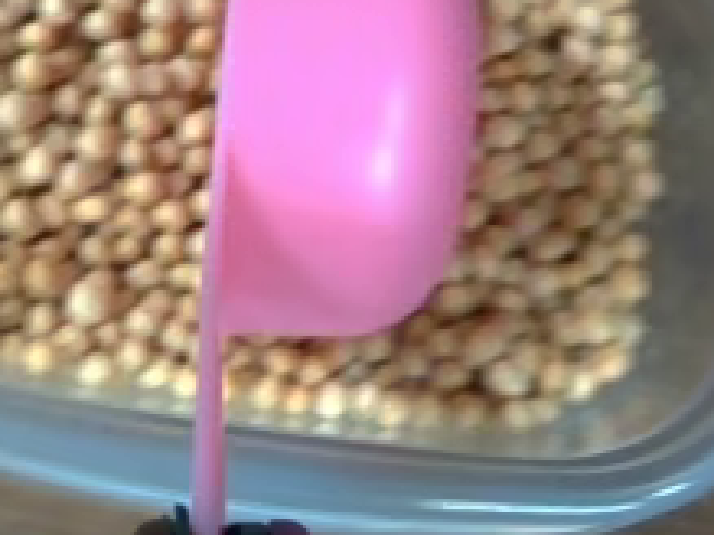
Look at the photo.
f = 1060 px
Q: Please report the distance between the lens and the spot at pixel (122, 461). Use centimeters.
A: The depth of the spot at pixel (122, 461) is 14 centimeters.
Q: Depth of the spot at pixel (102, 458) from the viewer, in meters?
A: The spot at pixel (102, 458) appears at a camera distance of 0.14 meters.
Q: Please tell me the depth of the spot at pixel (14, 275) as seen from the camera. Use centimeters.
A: Looking through the camera, the spot at pixel (14, 275) is about 16 centimeters away.
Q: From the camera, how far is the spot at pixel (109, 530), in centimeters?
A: From where the picture was taken, the spot at pixel (109, 530) is about 21 centimeters away.
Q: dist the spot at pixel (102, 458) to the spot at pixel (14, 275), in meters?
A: Between the spot at pixel (102, 458) and the spot at pixel (14, 275), the distance is 0.04 meters.
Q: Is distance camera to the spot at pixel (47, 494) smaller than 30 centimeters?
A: yes
